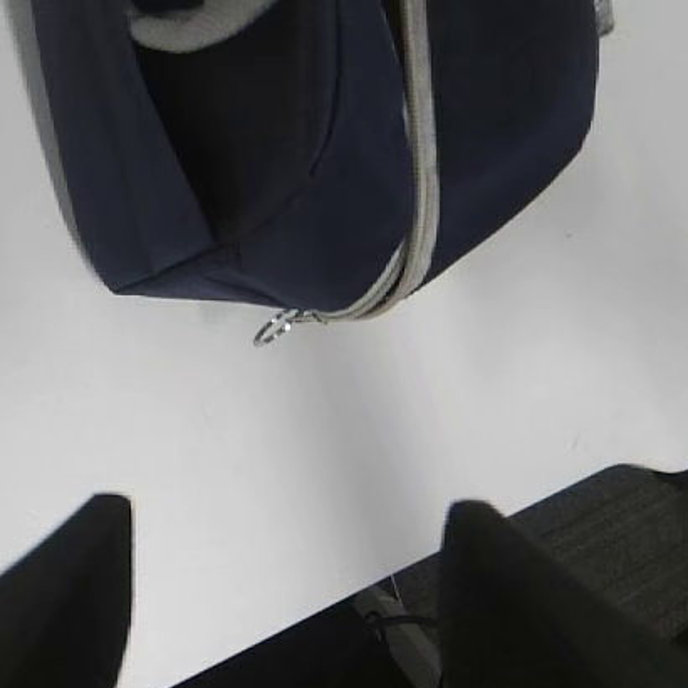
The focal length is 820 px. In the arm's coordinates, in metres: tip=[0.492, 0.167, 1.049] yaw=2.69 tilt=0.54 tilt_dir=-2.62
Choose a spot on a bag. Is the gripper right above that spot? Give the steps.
Bag: at (302, 158)
Going straight down, the gripper lands at: (94, 481)
Error right in the image: about 0.037 m
Error up in the image: about 0.101 m
Image right, in the arm's axes = (cos(yaw), sin(yaw)) = (cos(2.69), sin(2.69)) = (-0.900, 0.436)
Image up, in the arm's axes = (-sin(yaw), cos(yaw)) = (-0.436, -0.900)
Move = error right * image right + error up * image up = 0.037 * (-0.900, 0.436) + 0.101 * (-0.436, -0.900) = (-0.077, -0.075) m
Target = tip + move = (0.492, 0.167) + (-0.077, -0.075) = (0.415, 0.092) m
Length of the move = sqrt((-0.077)^2 + (-0.075)^2) = 0.107 m
Lined up (within 0.02 m)? 0.107 >= 0.02, so no
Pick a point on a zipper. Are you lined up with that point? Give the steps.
Zipper: at (425, 222)
Going straight down, the gripper lands at: (94, 481)
Error right in the image: about 0.090 m
Error up in the image: about 0.094 m
Image right, in the arm's axes = (cos(yaw), sin(yaw)) = (cos(2.69), sin(2.69)) = (-0.900, 0.436)
Image up, in the arm's axes = (-sin(yaw), cos(yaw)) = (-0.436, -0.900)
Move = error right * image right + error up * image up = 0.090 * (-0.900, 0.436) + 0.094 * (-0.436, -0.900) = (-0.122, -0.045) m
Target = tip + move = (0.492, 0.167) + (-0.122, -0.045) = (0.370, 0.122) m
Length of the move = sqrt((-0.122)^2 + (-0.045)^2) = 0.130 m
Lined up (within 0.02 m)? 0.130 >= 0.02, so no
